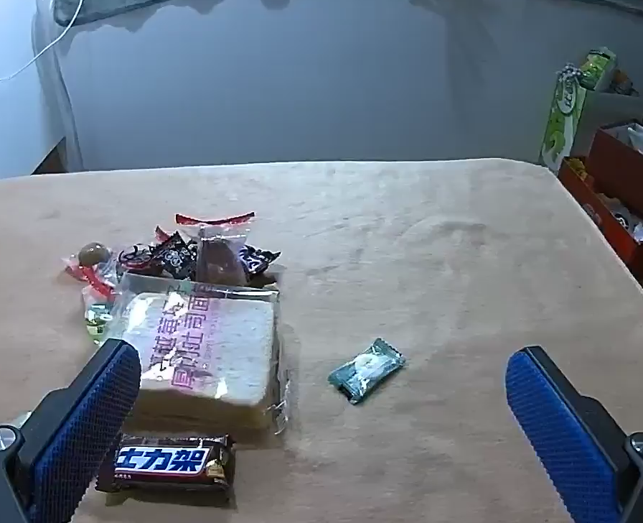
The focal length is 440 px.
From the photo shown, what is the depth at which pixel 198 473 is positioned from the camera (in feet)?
0.67

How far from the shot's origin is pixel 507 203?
16.32 inches

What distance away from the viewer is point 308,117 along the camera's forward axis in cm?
85.3

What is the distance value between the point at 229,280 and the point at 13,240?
26.1 cm

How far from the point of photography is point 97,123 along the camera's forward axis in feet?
2.74

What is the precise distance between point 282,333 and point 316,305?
0.118 ft

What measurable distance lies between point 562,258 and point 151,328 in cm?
33.2

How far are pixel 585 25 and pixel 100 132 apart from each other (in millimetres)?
1086

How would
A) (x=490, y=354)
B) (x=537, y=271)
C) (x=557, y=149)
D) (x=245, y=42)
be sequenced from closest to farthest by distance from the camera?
(x=490, y=354) → (x=537, y=271) → (x=245, y=42) → (x=557, y=149)

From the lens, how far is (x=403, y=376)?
0.898ft

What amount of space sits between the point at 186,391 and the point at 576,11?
974 mm

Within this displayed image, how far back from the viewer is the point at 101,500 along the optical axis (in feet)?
0.66

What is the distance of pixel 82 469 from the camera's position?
0.240 ft

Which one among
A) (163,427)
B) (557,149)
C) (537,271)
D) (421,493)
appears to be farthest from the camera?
(557,149)

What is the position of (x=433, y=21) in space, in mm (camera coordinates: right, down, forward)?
(218, -454, 740)

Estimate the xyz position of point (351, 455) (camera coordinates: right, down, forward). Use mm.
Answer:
(17, 110, 233)

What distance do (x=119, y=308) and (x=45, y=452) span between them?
21.3cm

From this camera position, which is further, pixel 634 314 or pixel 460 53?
pixel 460 53

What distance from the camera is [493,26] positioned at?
74.5 cm

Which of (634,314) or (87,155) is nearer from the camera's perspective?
(634,314)

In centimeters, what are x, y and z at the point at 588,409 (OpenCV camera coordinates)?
(5.6, 3.2, 7.7)

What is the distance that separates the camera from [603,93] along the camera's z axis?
73.3 centimetres
